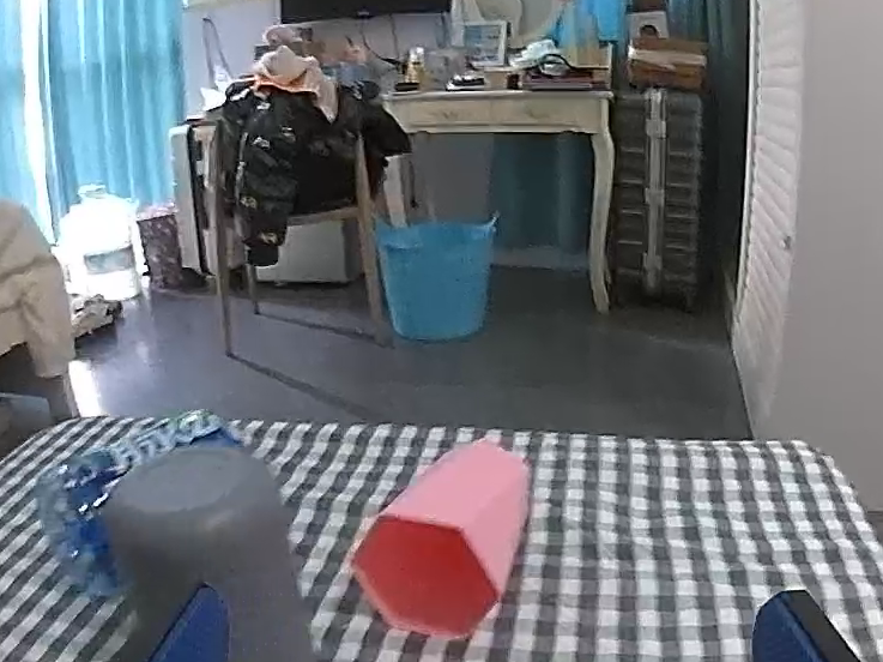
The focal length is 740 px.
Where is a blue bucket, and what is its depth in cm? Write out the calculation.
Position in the image: (430, 263)
Edges: (435, 222), (438, 339)
Size in the image = √((438 - 435)² + (339 - 222)²) = 117 px
Real size ≈ 34.6 cm
Distance from the camera = focal length × real size / size in the image = 740 × 34.6 / 117 = 218.8 cm
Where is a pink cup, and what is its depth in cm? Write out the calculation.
Position in the image: (436, 555)
Edges: (406, 491), (503, 588)
Size in the image = √((503 - 406)² + (588 - 491)²) = 137 px
Real size ≈ 5.9 cm
Distance from the camera = focal length × real size / size in the image = 740 × 5.9 / 137 = 31.9 cm
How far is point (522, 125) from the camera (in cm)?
222.9
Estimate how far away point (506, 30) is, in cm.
243.3
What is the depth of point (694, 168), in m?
2.170
